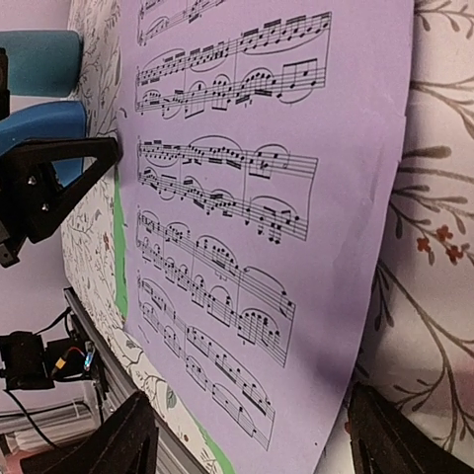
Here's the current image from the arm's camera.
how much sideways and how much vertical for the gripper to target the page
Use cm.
Right: 0.4 cm / up: 8.0 cm
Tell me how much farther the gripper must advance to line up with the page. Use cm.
Around 5.8 cm
